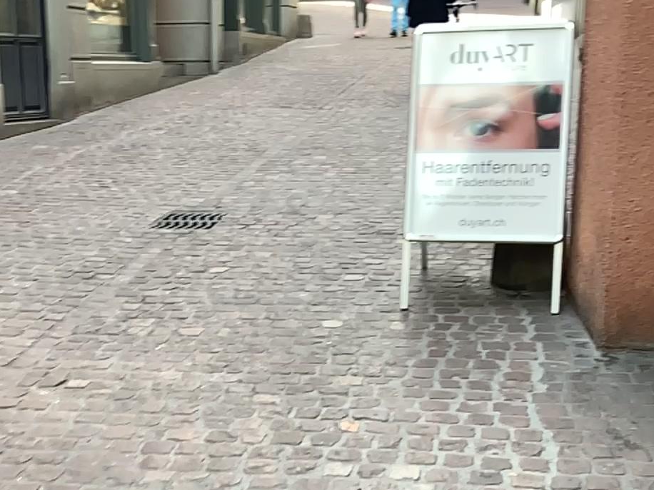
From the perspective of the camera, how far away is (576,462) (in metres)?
3.31

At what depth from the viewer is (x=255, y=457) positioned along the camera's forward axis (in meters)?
3.41

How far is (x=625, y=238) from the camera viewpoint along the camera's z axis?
13.5ft

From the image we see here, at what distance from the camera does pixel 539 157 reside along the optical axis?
15.4ft

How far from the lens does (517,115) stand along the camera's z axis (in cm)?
473

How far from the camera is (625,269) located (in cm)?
414

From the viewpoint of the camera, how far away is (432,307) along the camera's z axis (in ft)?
15.7

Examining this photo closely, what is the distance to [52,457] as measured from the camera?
11.3 feet
